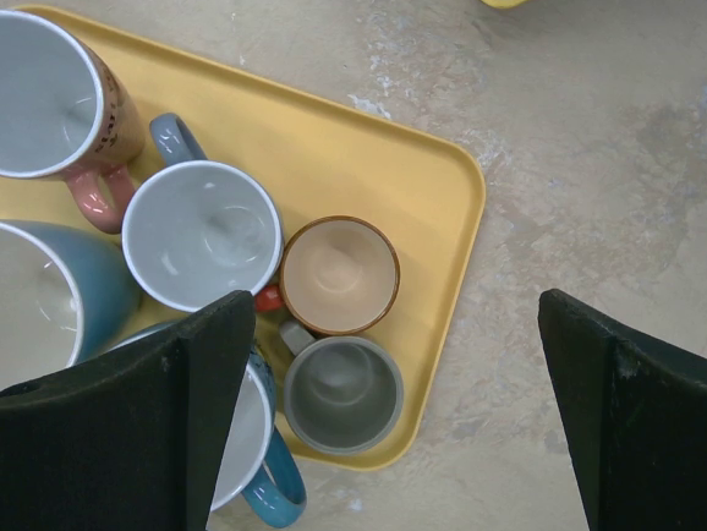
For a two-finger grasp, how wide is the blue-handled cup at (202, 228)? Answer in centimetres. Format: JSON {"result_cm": 6.8}
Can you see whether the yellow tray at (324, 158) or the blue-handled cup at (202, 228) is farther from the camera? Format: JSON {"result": "yellow tray"}
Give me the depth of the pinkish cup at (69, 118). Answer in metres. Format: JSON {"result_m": 0.269}
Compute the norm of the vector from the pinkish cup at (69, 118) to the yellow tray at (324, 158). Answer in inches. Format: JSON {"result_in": 5.7}
